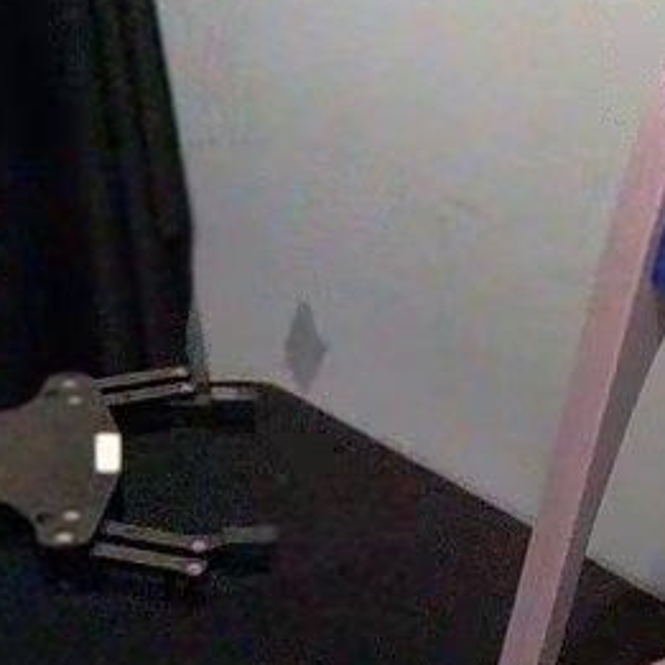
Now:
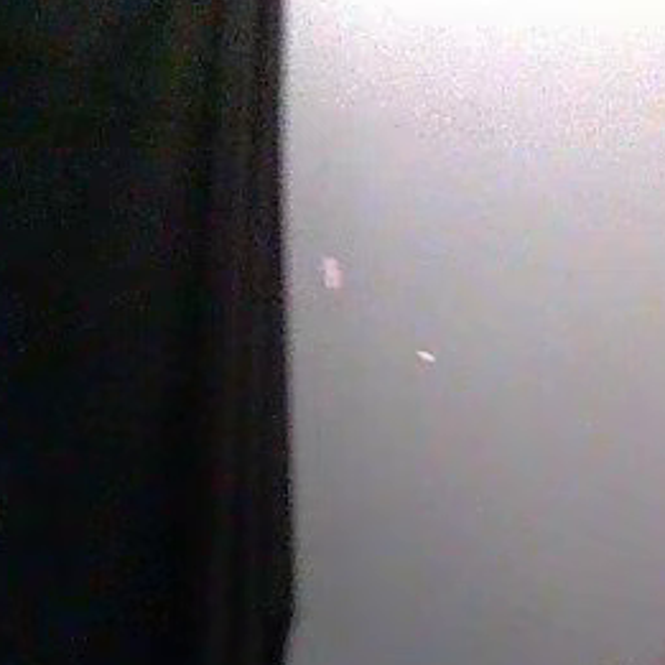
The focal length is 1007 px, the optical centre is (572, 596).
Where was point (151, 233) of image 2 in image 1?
out of view
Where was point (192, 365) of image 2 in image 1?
out of view
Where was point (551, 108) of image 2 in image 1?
out of view
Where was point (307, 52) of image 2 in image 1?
out of view
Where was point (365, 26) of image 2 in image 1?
out of view
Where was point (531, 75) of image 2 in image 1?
out of view
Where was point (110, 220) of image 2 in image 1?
out of view
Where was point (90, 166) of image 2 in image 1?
out of view
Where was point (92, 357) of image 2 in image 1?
out of view
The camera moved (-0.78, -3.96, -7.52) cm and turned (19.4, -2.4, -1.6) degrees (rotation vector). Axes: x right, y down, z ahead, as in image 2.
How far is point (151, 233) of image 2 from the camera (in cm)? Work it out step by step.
Match in image 1: out of view, so can't triangulate
Estimated depth ≈ 95.7 cm
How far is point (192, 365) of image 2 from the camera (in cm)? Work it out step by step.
Match in image 1: out of view, so can't triangulate
Estimated depth ≈ 100.1 cm
